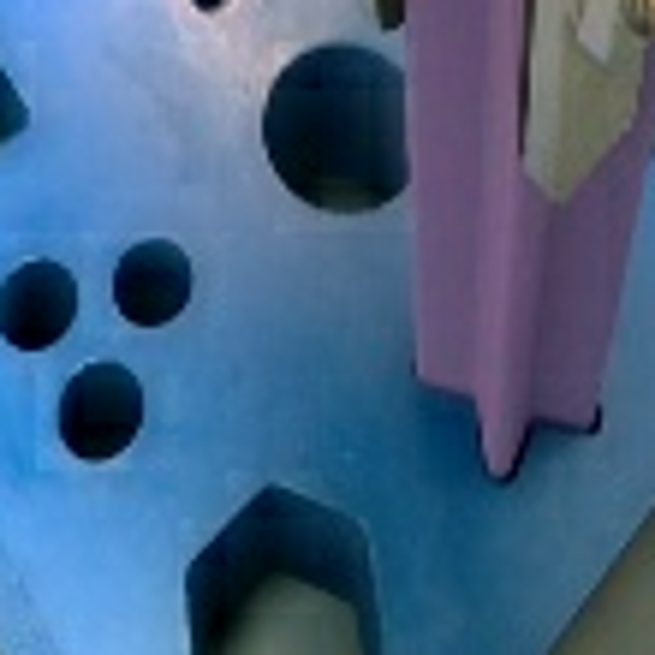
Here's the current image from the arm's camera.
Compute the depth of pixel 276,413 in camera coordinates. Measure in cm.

Roughly 22 centimetres from the viewpoint.

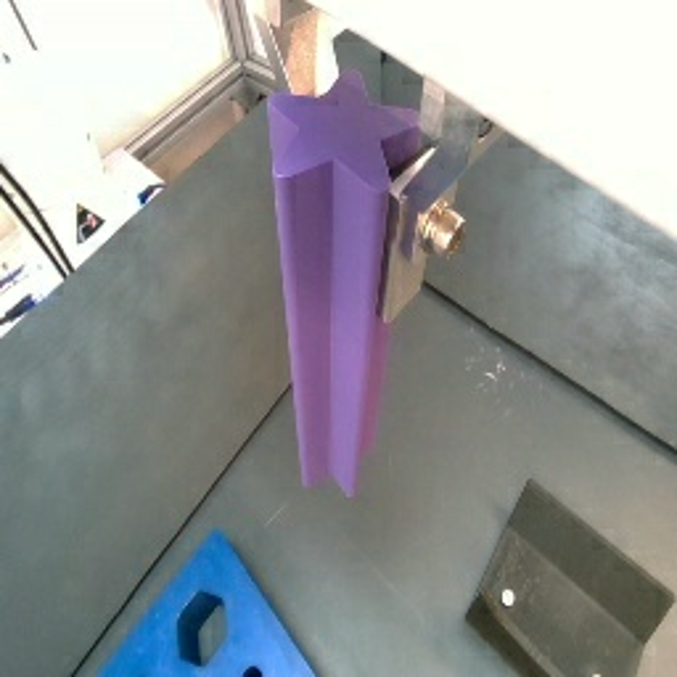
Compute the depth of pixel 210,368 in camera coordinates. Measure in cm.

Roughly 44 centimetres from the viewpoint.

